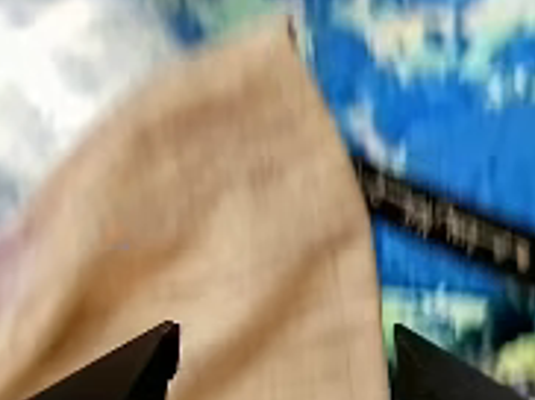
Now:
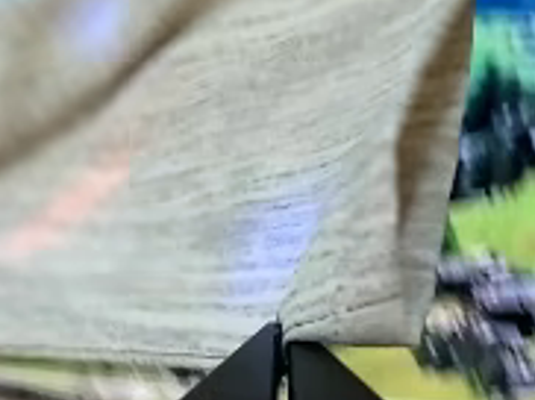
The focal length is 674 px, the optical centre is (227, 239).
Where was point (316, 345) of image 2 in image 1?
on the gripper
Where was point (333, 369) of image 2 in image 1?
on the gripper
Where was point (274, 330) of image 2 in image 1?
on the gripper
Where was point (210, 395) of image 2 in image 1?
on the gripper
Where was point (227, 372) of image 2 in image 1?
on the gripper
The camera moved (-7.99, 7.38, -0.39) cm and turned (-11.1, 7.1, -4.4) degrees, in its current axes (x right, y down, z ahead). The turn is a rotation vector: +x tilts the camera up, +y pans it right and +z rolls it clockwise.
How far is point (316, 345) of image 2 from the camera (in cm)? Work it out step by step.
Match in image 1: it moves with the camera, so can't triangulate
Estimated depth ≈ 14.8 cm
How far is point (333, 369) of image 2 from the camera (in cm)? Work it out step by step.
Match in image 1: it moves with the camera, so can't triangulate
Estimated depth ≈ 13.5 cm
